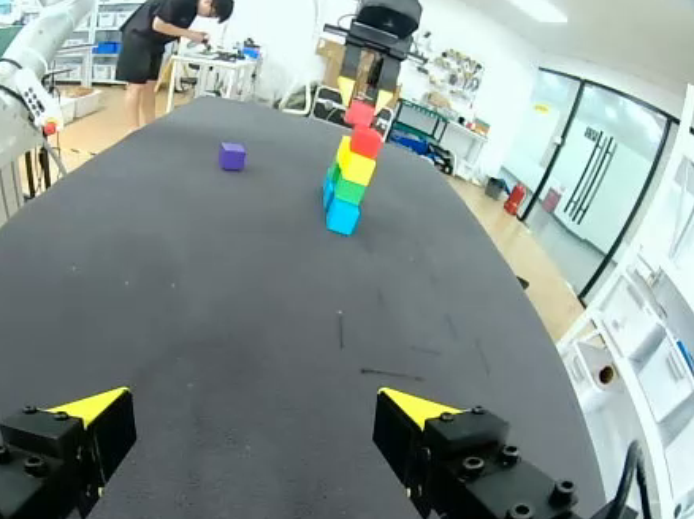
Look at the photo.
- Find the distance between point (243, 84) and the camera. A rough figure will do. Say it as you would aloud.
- three hundred thirty-one centimetres
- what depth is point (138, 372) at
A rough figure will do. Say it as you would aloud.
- seventeen centimetres
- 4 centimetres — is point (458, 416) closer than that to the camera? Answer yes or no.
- no
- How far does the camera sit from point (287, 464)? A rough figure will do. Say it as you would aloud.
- sixteen centimetres
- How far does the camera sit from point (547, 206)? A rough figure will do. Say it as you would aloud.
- four hundred thirteen centimetres
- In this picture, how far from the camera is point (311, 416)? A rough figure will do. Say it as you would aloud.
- twenty centimetres
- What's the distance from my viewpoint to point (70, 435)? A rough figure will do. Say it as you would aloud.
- five centimetres
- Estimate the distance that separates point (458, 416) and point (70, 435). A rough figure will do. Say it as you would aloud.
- nine centimetres
